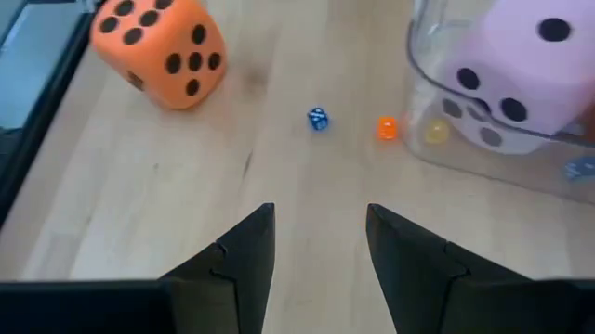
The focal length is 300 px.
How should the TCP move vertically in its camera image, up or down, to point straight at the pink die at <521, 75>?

Up.

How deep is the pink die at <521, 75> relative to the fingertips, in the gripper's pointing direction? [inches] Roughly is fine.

3 inches.

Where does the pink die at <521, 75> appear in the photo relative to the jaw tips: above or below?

Above.

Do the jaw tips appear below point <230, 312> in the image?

No.

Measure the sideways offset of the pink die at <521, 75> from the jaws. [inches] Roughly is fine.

Right: 4 inches.

